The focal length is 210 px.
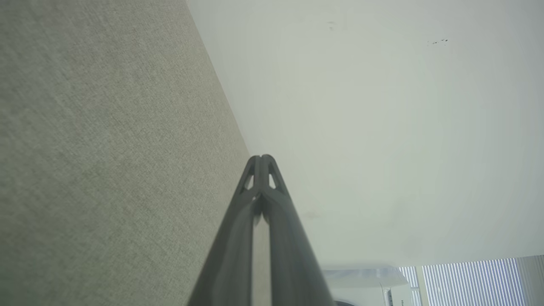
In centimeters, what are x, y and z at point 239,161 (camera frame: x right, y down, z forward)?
(-6.1, 3.1, 40.6)

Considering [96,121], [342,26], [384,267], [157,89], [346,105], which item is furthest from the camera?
[384,267]

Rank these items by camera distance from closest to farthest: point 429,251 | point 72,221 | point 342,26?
point 72,221 → point 342,26 → point 429,251

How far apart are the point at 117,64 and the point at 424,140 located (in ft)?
2.659

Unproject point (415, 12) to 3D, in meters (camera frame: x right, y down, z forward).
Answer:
(0.344, -0.316, 0.481)

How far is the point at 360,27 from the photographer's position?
19.92 inches

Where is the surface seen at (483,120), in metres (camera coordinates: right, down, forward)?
(0.654, -0.075, 0.615)

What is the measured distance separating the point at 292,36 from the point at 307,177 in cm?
48.6

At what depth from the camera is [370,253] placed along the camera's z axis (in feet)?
3.495

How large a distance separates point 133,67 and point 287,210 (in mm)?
198

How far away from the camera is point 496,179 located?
0.678 m

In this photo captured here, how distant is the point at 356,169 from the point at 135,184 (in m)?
0.727

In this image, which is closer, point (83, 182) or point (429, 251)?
point (83, 182)

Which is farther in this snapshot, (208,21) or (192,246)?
(208,21)

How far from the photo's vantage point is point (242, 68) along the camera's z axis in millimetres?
580

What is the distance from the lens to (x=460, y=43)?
508mm

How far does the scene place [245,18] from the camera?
1.674 ft

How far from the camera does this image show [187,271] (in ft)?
0.705

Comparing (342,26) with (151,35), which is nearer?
(151,35)

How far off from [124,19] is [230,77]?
1.365 feet

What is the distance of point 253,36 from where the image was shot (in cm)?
53.2

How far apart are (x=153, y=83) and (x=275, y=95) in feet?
1.435

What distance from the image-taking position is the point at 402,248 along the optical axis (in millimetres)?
1013
